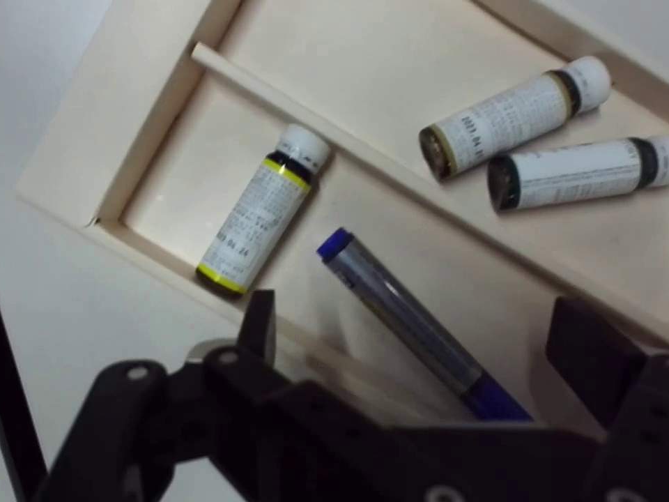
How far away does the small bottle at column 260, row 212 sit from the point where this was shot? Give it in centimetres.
21.1
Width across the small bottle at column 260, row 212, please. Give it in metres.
0.023
